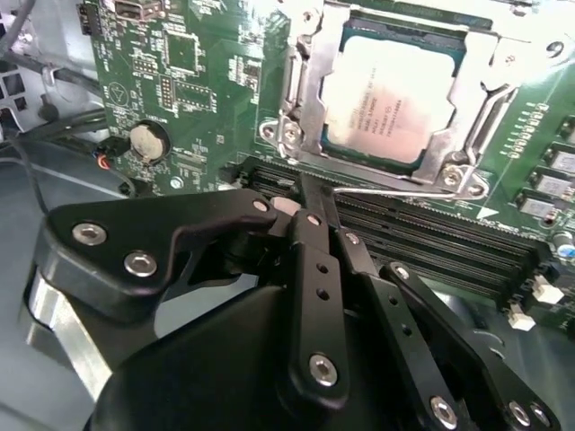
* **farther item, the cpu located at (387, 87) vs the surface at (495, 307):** The surface at (495, 307)
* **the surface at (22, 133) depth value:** 221mm
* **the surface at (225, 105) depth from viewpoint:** 168mm
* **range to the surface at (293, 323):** 71mm
